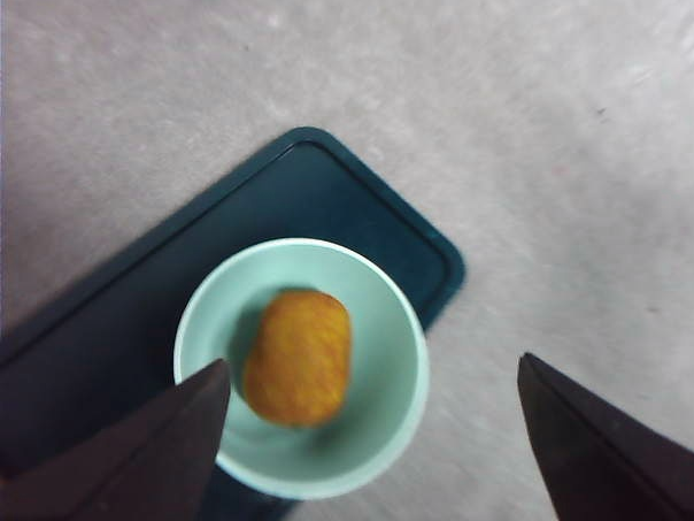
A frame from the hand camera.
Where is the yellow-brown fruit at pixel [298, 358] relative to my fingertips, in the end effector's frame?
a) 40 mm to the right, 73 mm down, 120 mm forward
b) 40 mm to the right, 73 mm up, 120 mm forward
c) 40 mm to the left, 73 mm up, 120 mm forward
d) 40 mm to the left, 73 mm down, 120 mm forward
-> d) 40 mm to the left, 73 mm down, 120 mm forward
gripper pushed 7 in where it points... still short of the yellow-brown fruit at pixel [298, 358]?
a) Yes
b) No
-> b) No
